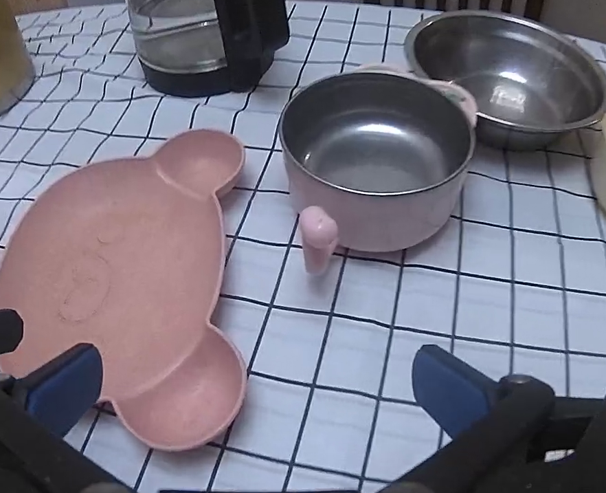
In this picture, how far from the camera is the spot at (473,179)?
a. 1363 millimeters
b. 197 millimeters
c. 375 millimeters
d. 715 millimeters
c.
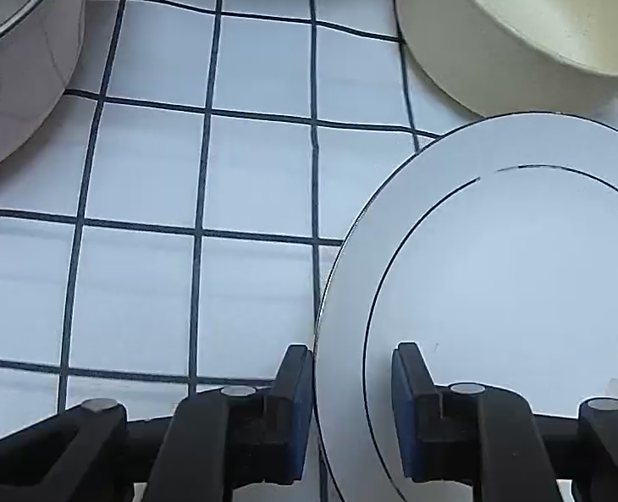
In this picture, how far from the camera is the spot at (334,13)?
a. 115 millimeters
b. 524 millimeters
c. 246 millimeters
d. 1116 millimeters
c.
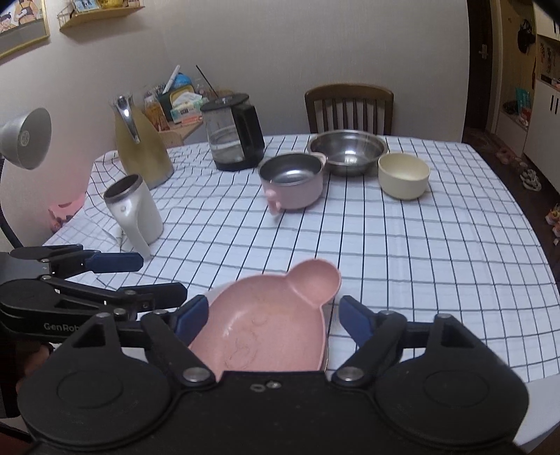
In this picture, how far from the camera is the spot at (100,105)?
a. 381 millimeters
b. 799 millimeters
b.
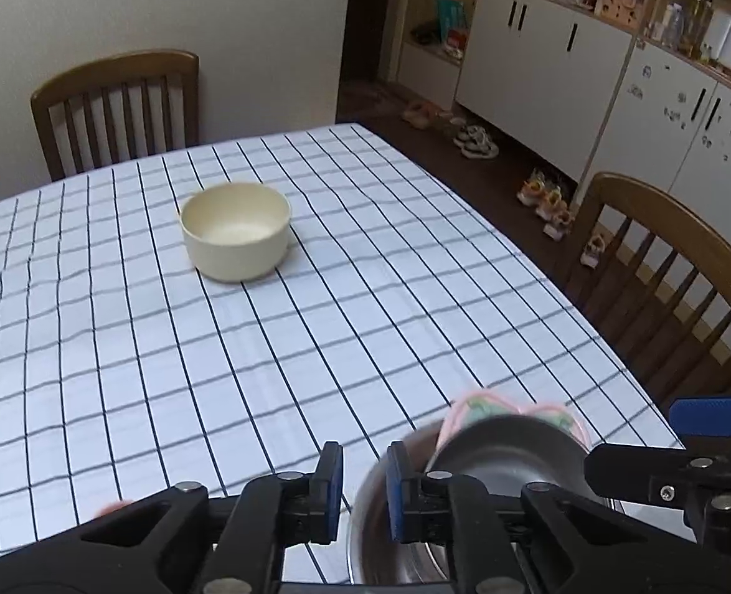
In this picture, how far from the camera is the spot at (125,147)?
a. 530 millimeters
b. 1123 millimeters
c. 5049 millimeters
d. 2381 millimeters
b.
